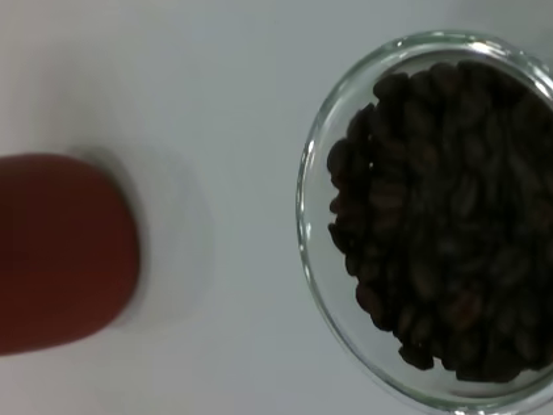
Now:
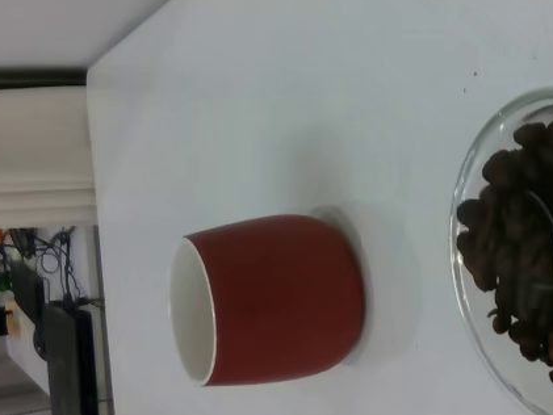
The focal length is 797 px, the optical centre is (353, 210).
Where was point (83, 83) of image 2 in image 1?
out of view
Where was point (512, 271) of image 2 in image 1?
[374, 231]
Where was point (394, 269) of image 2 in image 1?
[179, 221]
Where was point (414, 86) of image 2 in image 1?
[210, 10]
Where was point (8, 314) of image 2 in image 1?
out of view
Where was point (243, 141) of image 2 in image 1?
out of view
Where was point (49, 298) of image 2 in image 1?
out of view
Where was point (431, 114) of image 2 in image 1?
[231, 46]
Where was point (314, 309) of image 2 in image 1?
[81, 267]
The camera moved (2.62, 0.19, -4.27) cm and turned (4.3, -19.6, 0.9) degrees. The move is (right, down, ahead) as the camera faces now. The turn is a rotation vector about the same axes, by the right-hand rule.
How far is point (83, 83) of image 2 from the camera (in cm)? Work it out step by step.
In image 1: out of view, so can't triangulate
Estimated depth ≈ 98.8 cm
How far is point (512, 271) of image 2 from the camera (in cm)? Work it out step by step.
In image 1: (374, 231)
Lens distortion: small
Without the rotation = (374, 231) rotated by (-4.3, 19.6, -0.9) degrees = (663, 293)
Parallax in x = 663 − 512 = 151 px
Pixels from centre = 663 − 353 = 310 px
Depth = (focal length × move right − pixels from centre × move ahead) / parallax = (797 × 2.62 − 310 × (-4.27)) / 151 = (2088.14 − (-1323.7)) / 151 = 3411.84 / 151 = 22.6 cm
